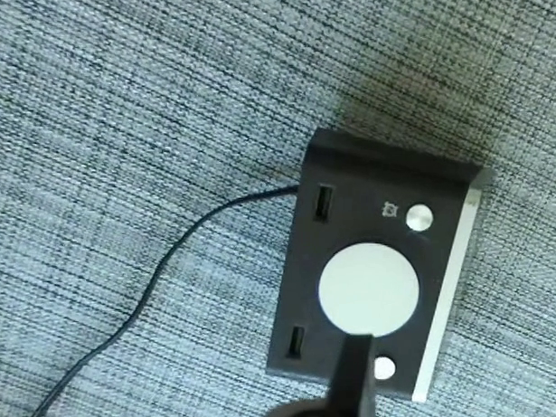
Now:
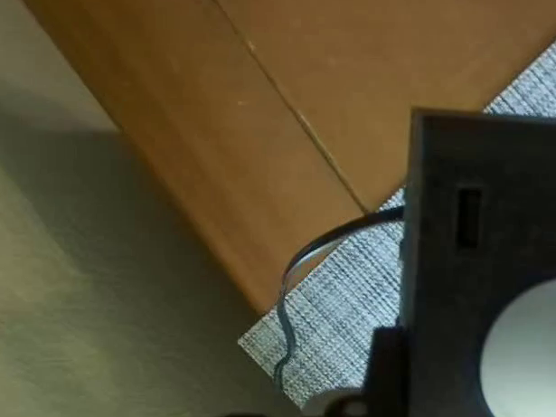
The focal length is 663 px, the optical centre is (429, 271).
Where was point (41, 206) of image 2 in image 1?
out of view
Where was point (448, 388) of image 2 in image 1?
moved
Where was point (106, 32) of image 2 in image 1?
out of view
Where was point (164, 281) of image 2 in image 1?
out of view
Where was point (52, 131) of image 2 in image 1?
out of view
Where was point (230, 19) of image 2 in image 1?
out of view
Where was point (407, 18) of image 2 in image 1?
out of view
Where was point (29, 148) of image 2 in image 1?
out of view
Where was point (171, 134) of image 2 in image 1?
out of view
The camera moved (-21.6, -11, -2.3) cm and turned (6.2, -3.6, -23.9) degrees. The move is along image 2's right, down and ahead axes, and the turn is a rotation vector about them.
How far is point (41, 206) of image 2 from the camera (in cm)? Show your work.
In image 1: out of view, so can't triangulate
Depth by eye ≈ 38.2 cm
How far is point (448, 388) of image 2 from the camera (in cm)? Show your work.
In image 1: it moved, so can't triangulate
Depth by eye ≈ 14.2 cm
